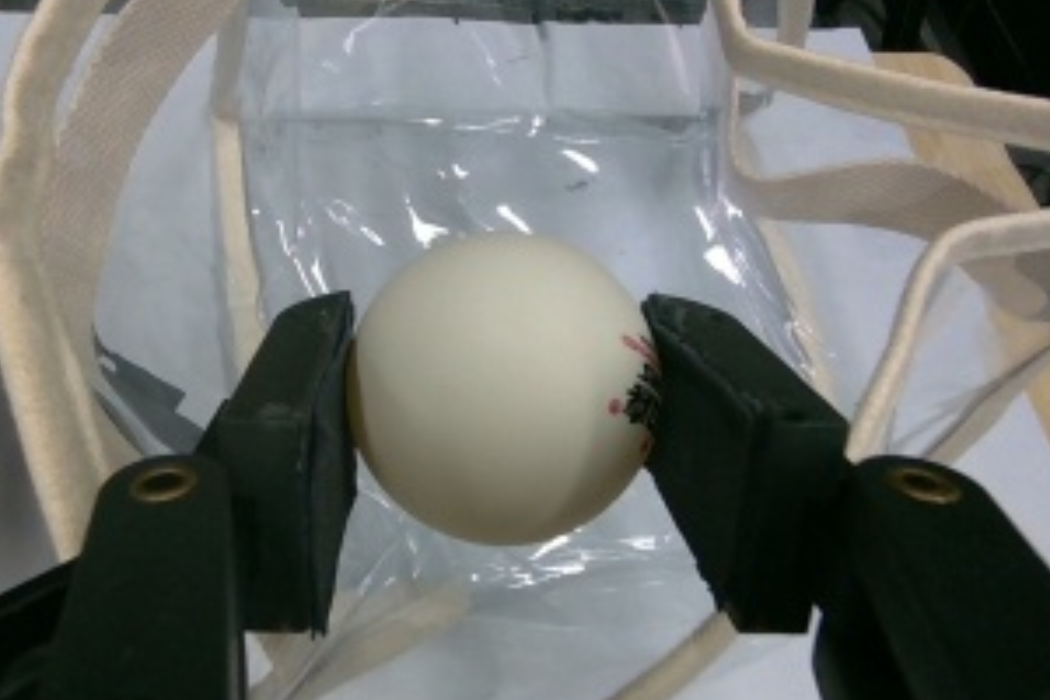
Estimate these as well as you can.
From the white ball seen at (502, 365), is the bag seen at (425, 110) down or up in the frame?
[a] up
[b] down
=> [a]
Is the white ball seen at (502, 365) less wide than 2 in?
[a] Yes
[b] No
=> [a]
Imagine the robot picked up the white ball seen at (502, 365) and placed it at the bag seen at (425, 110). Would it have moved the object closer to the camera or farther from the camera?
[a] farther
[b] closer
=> [a]
